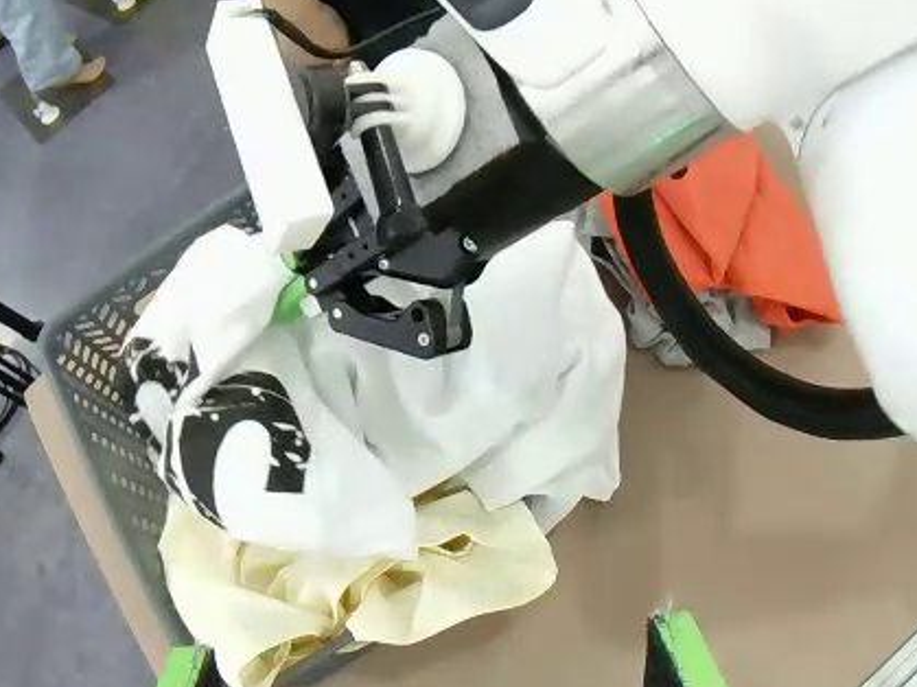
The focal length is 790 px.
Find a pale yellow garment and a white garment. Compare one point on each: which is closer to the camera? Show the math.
Pale yellow garment: pixel (263, 604), depth ~ 41.5 cm
White garment: pixel (303, 434), depth ~ 36.1 cm
Compare the depths: 36.1 < 41.5
Answer: white garment
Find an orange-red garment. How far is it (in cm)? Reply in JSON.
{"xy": [736, 230], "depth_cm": 52.0}
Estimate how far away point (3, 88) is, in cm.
215.4
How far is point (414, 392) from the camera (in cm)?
40.6
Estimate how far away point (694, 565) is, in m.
0.521
